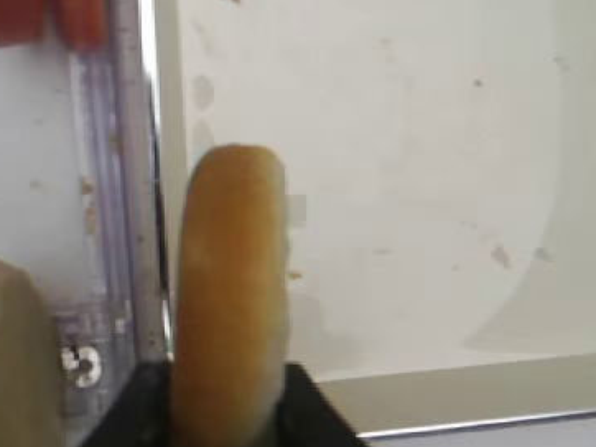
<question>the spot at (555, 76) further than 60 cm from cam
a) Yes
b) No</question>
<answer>b</answer>
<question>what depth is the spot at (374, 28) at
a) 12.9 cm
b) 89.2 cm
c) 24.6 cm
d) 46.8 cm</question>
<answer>c</answer>
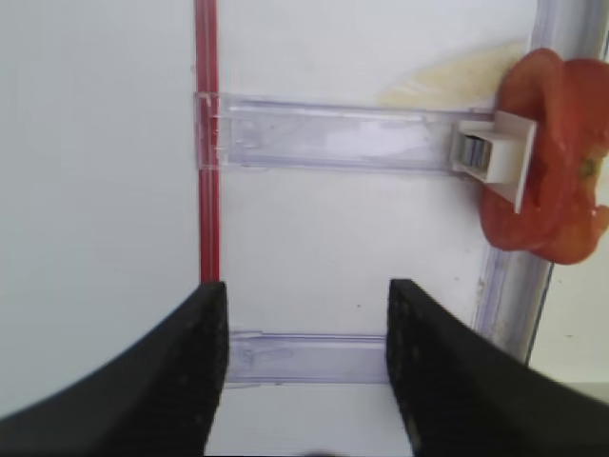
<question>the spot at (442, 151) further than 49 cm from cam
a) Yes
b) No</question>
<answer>b</answer>
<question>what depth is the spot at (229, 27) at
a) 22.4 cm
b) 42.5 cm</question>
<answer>a</answer>
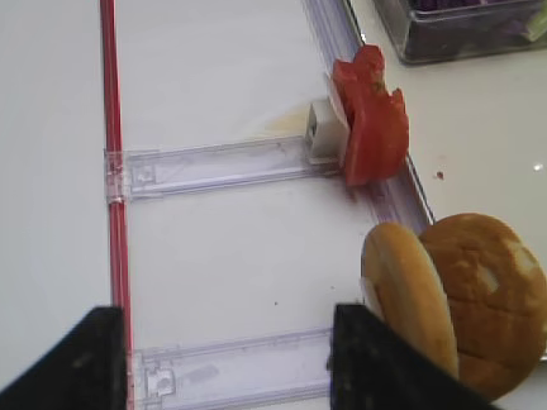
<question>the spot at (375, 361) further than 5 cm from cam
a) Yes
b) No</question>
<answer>a</answer>
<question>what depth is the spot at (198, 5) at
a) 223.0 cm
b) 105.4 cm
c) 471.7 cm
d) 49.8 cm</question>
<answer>d</answer>
